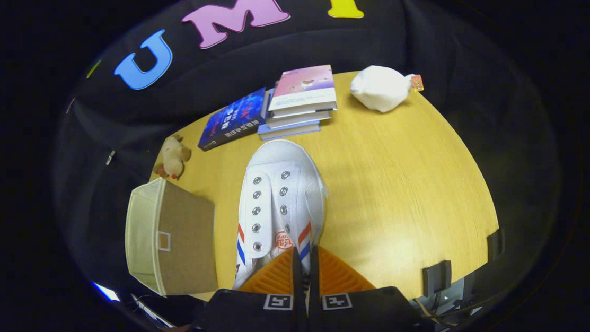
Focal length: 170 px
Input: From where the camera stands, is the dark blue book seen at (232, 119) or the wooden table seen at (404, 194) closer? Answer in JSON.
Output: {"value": "wooden table"}
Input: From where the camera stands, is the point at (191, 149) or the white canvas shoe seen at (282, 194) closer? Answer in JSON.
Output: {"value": "white canvas shoe seen at (282, 194)"}
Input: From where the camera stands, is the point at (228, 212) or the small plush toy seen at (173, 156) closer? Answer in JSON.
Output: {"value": "point at (228, 212)"}
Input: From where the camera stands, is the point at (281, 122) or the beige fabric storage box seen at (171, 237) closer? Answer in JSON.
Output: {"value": "beige fabric storage box seen at (171, 237)"}
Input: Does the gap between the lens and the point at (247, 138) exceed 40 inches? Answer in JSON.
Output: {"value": false}
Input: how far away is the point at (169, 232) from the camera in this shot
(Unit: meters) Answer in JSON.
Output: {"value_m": 0.238}
